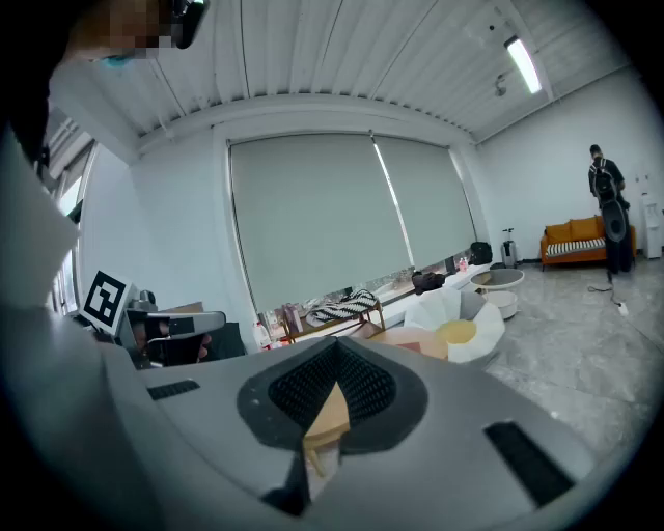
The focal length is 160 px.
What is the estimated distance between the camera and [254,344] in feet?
3.622

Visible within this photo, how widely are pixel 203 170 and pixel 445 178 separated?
3.218m

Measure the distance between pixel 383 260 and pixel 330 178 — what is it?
1.057 m

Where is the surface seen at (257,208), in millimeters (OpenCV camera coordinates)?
(-765, -501, 1375)

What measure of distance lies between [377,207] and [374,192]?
193 millimetres

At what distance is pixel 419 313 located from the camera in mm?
1334

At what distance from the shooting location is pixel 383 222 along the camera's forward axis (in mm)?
1705

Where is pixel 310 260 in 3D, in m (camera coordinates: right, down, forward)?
(-0.253, -0.002, 1.474)

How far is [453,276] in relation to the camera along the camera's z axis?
197.5 centimetres

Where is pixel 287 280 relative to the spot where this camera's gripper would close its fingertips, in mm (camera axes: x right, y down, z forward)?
(-451, 128, 1305)

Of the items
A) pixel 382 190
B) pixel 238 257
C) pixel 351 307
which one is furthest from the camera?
pixel 382 190

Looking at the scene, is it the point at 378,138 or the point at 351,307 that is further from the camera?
the point at 378,138

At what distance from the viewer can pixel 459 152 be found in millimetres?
2103

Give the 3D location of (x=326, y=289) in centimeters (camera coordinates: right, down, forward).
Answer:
(-10.7, 27.8, 149.6)

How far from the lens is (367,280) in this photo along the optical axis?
1.613m

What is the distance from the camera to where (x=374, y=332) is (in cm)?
112.3

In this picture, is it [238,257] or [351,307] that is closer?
[351,307]

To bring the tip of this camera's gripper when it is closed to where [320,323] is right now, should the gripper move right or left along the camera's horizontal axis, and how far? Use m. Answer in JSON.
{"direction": "left", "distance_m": 0.111}

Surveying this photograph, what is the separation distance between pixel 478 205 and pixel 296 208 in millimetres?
2982

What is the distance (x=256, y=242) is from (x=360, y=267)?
3.419 ft

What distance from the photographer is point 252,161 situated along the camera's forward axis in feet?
4.509

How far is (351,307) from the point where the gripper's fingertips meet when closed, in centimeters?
93.2

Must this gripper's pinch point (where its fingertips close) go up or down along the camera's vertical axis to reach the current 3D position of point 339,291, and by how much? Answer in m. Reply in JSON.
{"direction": "down", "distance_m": 0.259}

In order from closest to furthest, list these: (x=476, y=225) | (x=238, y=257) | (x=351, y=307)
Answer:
(x=351, y=307) → (x=238, y=257) → (x=476, y=225)

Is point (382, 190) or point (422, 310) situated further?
point (382, 190)

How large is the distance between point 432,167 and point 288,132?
2.124 meters

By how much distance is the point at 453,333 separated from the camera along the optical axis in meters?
1.075
